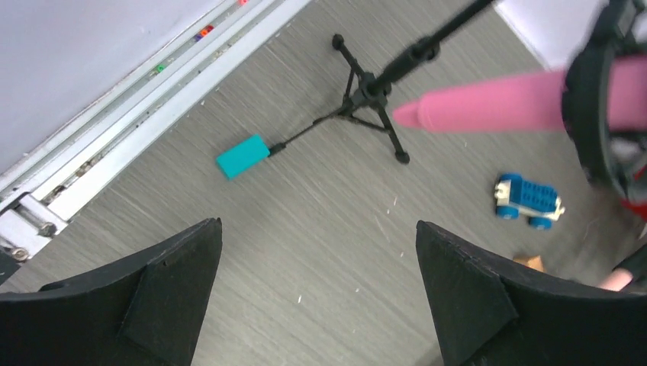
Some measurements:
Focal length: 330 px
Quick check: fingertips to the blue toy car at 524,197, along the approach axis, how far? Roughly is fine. The approach depth from the fingertips to the blue toy car at 524,197 is about 18 cm.
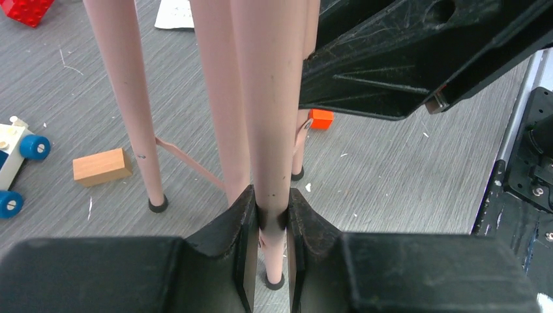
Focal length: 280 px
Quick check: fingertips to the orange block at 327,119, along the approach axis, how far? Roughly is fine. The approach depth from the fingertips to the orange block at 327,119 is about 18 cm.
